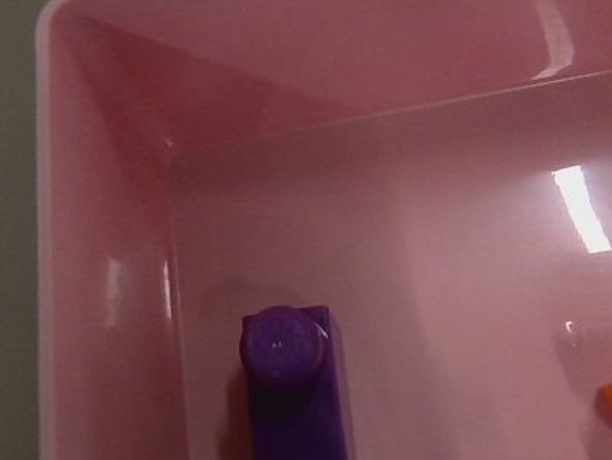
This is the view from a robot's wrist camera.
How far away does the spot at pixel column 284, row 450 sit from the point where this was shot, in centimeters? ~22.8 centimeters
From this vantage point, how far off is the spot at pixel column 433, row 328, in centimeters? ~27.3 centimeters
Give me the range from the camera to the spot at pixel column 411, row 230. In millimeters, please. ~288 millimeters
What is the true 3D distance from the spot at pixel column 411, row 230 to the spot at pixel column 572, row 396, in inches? ~3.5 inches
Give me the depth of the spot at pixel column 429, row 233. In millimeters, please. ~287 millimeters
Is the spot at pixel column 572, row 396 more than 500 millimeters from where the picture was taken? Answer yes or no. no
